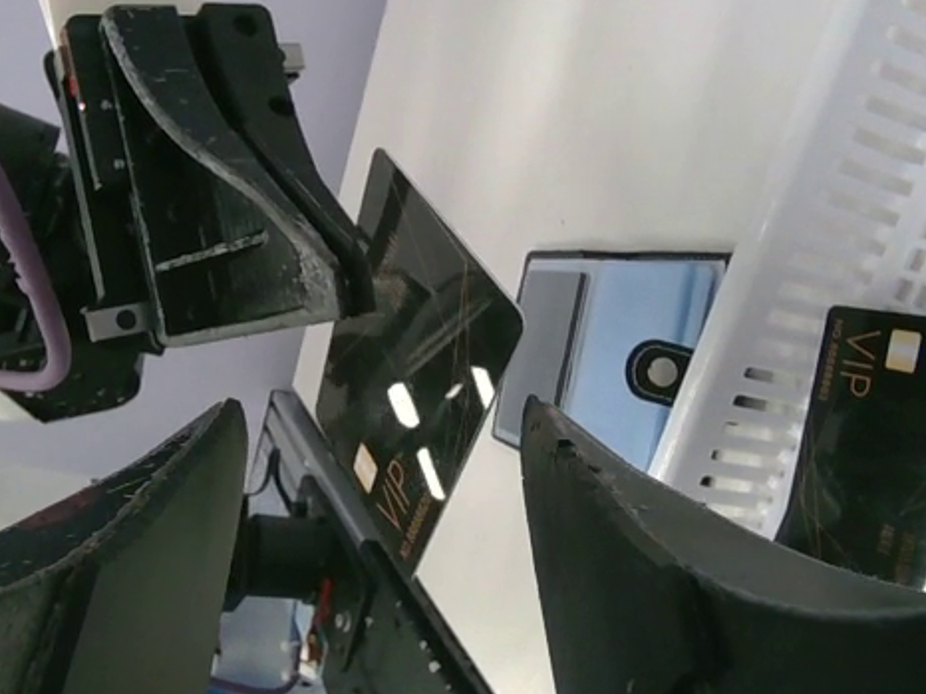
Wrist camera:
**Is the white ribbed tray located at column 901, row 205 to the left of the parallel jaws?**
No.

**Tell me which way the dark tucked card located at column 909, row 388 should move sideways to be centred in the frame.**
Left.

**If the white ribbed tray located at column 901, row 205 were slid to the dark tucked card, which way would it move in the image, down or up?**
Down.

